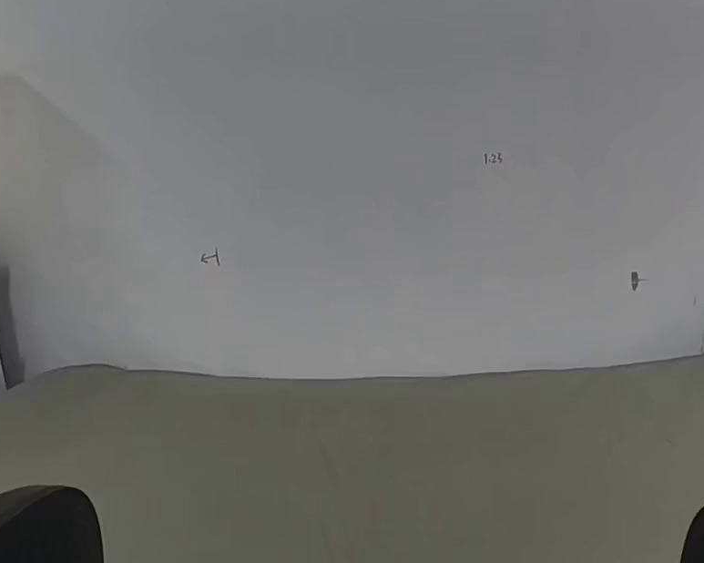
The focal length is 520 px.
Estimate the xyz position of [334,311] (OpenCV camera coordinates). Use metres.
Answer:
(-0.039, 0.066, 1.143)

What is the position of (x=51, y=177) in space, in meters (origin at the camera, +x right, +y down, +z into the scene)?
(-0.769, -0.255, 1.163)

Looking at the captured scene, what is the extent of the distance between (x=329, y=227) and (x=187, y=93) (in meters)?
0.45

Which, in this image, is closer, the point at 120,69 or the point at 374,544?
the point at 374,544

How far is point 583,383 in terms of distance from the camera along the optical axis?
3.154ft

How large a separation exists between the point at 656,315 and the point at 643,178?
1.073 ft

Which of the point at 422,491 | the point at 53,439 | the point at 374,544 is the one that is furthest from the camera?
the point at 53,439

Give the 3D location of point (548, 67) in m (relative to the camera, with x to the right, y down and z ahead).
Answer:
(0.426, -0.469, 1.011)

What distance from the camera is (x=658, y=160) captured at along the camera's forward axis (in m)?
1.02

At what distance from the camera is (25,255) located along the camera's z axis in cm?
120.6

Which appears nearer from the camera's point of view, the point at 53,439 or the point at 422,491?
the point at 422,491

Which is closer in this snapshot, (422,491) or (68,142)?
(422,491)

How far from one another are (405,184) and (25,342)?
110.1cm

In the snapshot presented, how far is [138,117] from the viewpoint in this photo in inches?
43.98

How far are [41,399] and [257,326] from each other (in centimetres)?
51.3

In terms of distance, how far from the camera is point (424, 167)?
3.525 feet

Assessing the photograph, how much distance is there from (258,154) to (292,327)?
0.39 meters

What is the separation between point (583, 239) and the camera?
106.5 cm

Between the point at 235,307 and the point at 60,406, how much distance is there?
0.45 meters

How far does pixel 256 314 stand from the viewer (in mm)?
1163

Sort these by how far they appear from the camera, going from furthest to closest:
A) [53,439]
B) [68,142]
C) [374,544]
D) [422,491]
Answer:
[68,142], [53,439], [422,491], [374,544]

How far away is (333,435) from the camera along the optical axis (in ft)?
2.72

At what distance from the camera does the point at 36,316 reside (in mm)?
1231
